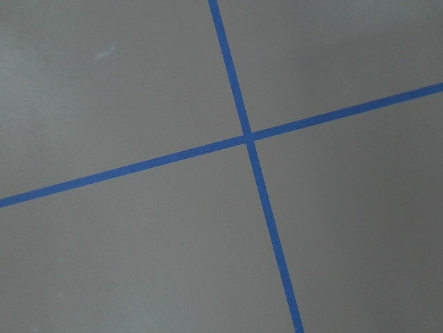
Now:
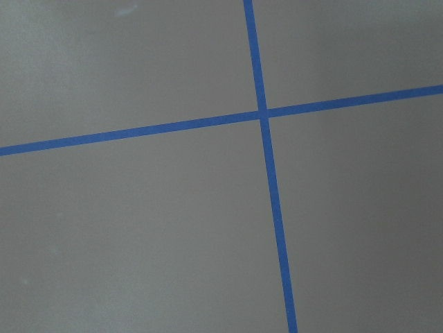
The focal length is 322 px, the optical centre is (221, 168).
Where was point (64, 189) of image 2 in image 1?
[63, 234]
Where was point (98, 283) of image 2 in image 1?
[107, 322]
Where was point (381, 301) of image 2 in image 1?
[387, 307]
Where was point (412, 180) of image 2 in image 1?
[402, 184]
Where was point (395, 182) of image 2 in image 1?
[386, 189]
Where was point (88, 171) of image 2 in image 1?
[85, 213]
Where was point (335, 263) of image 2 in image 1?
[337, 275]
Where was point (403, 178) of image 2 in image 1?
[392, 184]
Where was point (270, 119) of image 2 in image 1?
[256, 142]
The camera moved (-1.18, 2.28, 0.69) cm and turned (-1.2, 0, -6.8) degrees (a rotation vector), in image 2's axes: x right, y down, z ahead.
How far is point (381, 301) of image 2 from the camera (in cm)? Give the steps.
Same point in image 1: (387, 307)
Lens distortion: small
With the camera's turn undone = (387, 307) rotated by (1.2, 0, 6.8) degrees = (368, 318)
Parallax in y = 318 - 301 = 17 px
Pixels from centre = 318 - 168 = 150 px
Depth = (focal length * move down - pixels from centre * move ahead) / parallax = (322 * 2.28 - 150 * 0.69) / 17 = (734.16 - 103.5) / 17 = 630.66 / 17 = 37.1 cm
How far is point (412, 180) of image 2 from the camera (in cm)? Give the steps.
Same point in image 1: (402, 184)
Lens distortion: small
With the camera's turn undone = (402, 184) rotated by (1.2, 0, 6.8) degrees = (399, 199)
Parallax in y = 199 - 180 = 19 px
Pixels from centre = 199 - 168 = 31 px
Depth = (focal length * move down - pixels from centre * move ahead) / parallax = (322 * 2.28 - 31 * 0.69) / 19 = (734.16 - 21.39) / 19 = 712.77 / 19 = 37.5 cm
